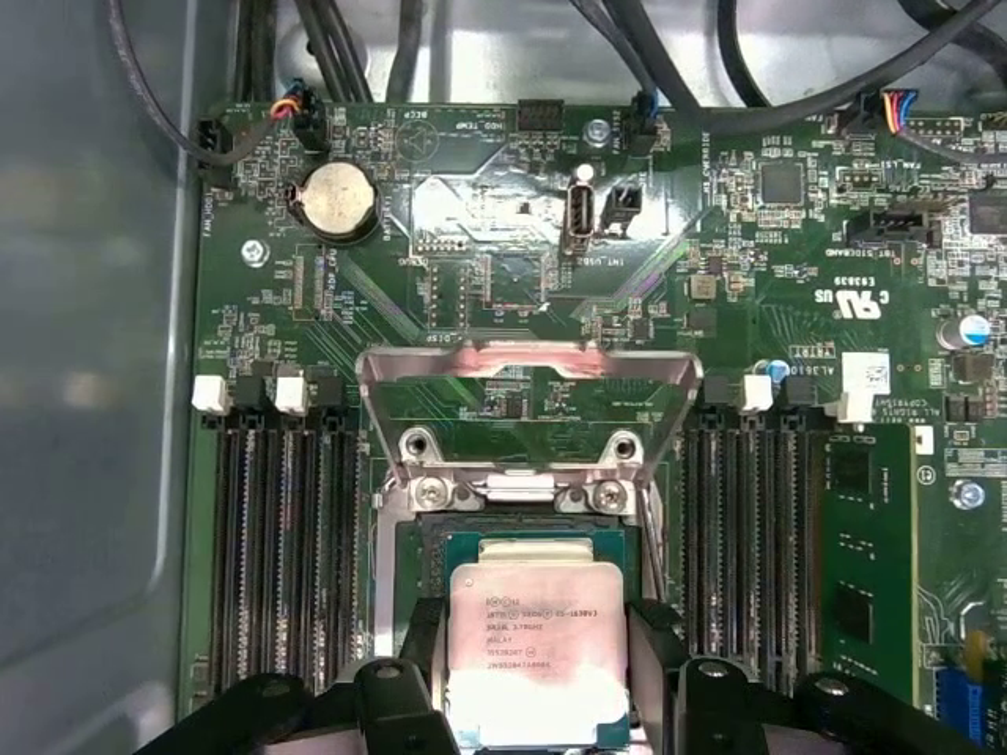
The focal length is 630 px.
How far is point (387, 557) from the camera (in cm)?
16.4
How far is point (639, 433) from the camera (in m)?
0.169
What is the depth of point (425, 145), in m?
0.175
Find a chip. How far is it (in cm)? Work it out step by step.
Position in the image: (781, 176)
Endpoints: (760, 183), (803, 183)
Apparent size = 803 - 760 = 43 px
Physical size ≈ 1.2 cm
Depth = focal length · physical size / apparent size = 630 · 1.2 / 43 = 17.6 cm
